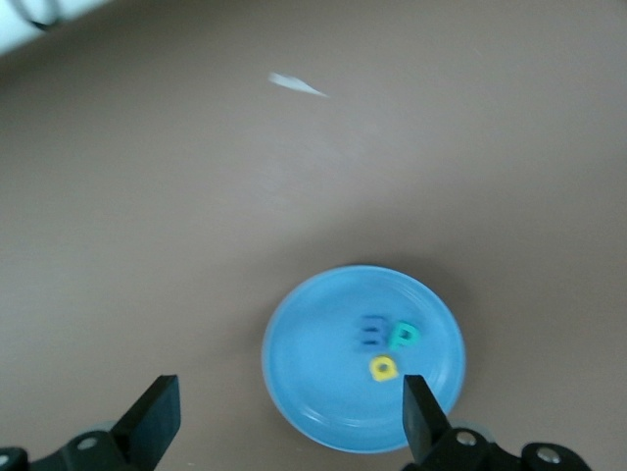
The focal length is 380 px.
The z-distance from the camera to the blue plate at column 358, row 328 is 38.9 centimetres.
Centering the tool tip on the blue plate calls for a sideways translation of 5.2 centimetres right.
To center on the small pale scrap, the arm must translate left.
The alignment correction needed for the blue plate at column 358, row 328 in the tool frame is 5.2 centimetres right and 4.8 centimetres down.
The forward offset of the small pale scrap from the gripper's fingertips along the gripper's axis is 22.2 centimetres.
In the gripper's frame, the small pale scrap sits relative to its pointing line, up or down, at 19.8 centimetres up.
